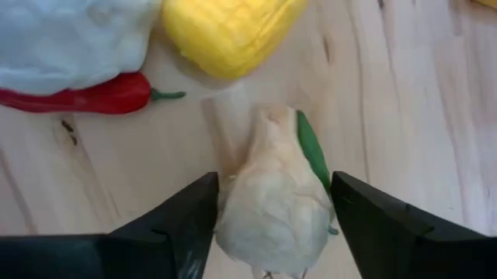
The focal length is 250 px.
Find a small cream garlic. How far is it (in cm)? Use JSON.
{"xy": [271, 197], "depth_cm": 8.3}
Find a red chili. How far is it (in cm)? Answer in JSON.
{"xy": [85, 98], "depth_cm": 8.7}
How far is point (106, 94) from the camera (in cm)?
9.0
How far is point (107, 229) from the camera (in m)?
0.104
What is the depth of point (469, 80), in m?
0.147
